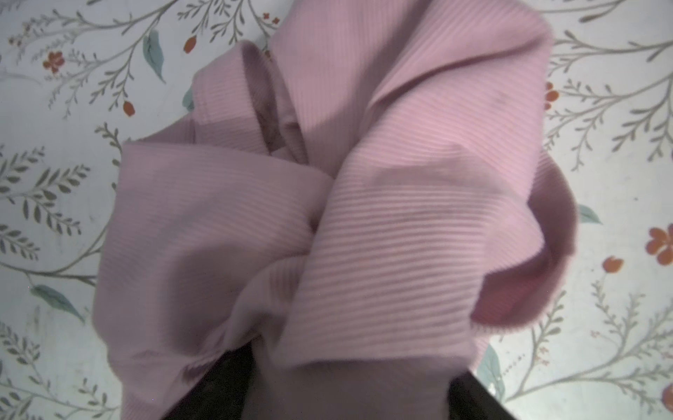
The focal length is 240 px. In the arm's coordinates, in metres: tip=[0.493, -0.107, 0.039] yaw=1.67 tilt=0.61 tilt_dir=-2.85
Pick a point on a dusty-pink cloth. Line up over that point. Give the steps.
Dusty-pink cloth: at (364, 189)
Going straight down, the gripper lands at: (340, 326)
Gap right in the image ≈ 0.013 m
Gap up in the image ≈ 0.052 m
Image right, in the arm's axes = (cos(yaw), sin(yaw)) = (cos(1.67), sin(1.67)) = (-0.099, 0.995)
Image up, in the arm's axes = (-sin(yaw), cos(yaw)) = (-0.995, -0.099)
Move = gap right × image right + gap up × image up = 0.013 × (-0.099, 0.995) + 0.052 × (-0.995, -0.099) = (-0.053, 0.008) m
Goal = tip + move = (0.493, -0.107) + (-0.053, 0.008) = (0.440, -0.099) m
Length of the move = √((-0.053)² + 0.008²) = 0.054 m
Lined up to begin with (within 0.02 m)? 0.054 ≥ 0.02, so no
